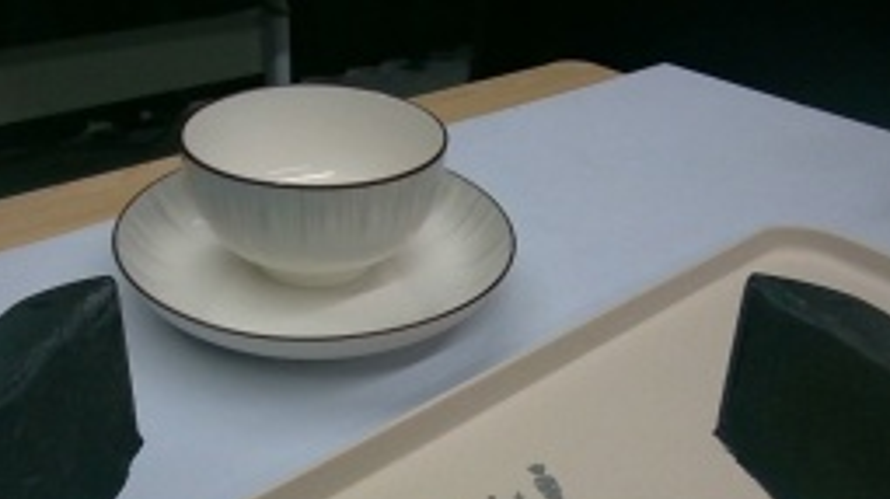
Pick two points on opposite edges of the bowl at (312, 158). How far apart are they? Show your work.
True size ≈ 10.3 cm
Edges: (186, 184), (438, 184)
Size in the image = 438 - 186 = 252 px
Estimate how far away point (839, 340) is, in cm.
8.3
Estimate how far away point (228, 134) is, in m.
0.358
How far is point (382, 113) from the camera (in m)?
0.370
